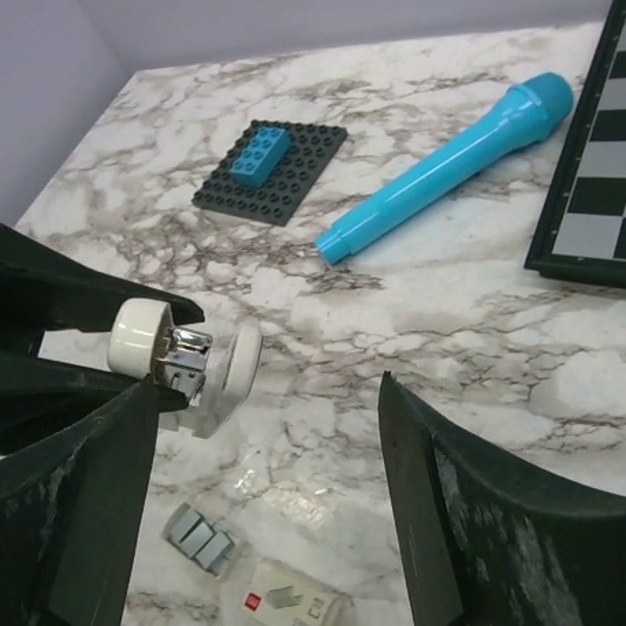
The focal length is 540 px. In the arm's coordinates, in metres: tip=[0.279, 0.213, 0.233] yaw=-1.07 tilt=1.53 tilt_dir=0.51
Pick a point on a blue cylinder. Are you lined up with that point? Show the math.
Blue cylinder: pixel (533, 107)
Going straight down, the gripper lands at: (423, 571)
Gap right in the image ≈ 0.148 m
Gap up in the image ≈ 0.308 m
Image right, in the arm's axes = (cos(yaw), sin(yaw)) = (cos(-1.07), sin(-1.07)) = (0.480, -0.877)
Image up, in the arm's axes = (-sin(yaw), cos(yaw)) = (0.877, 0.480)
Move = gap right × image right + gap up × image up = 0.148 × (0.480, -0.877) + 0.308 × (0.877, 0.480) = (0.341, 0.018) m
Target = tip + move = (0.279, 0.213) + (0.341, 0.018) = (0.620, 0.231) m
Distance to move = √(0.341² + 0.018²) = 0.341 m
Lined up (within 0.02 m)? 0.341 ≥ 0.02, so no
